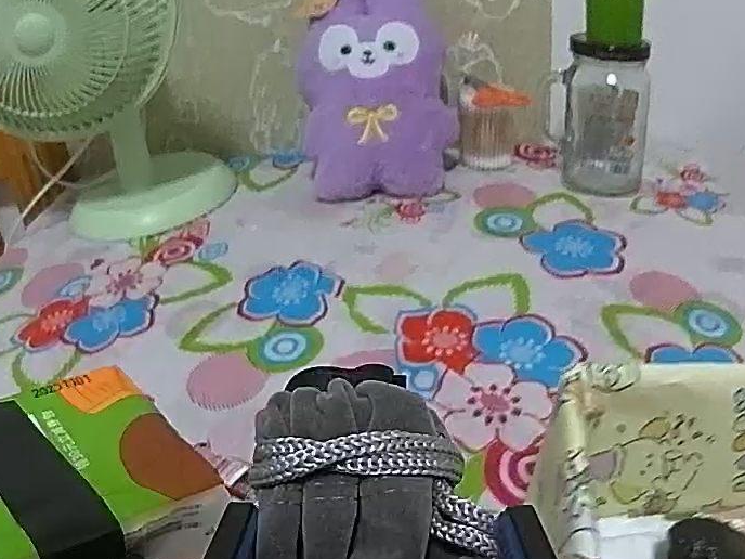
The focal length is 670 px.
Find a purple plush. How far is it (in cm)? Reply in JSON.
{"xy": [373, 89], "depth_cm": 55.0}
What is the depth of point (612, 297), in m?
0.442
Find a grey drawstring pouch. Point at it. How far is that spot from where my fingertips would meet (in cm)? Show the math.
Where the fingertips would meet: pixel (384, 539), depth ≈ 12.9 cm
Grey drawstring pouch: pixel (369, 543), depth ≈ 10.7 cm
Forward = object depth - fingertip depth = 10.7 - 12.9 = -2.2 cm
Right of the fingertips ≈ -0.3 cm
Down from the fingertips ≈ -0.6 cm
Straight-line distance = √(forward² + right² + down²) = √((-2.2)² + (-0.3)² + (-0.6)²) = 2.3 cm
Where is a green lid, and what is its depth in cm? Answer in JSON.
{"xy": [616, 13], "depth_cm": 47.5}
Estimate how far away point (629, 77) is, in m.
0.499
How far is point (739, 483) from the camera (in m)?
0.249
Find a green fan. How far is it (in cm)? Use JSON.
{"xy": [59, 44], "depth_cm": 42.3}
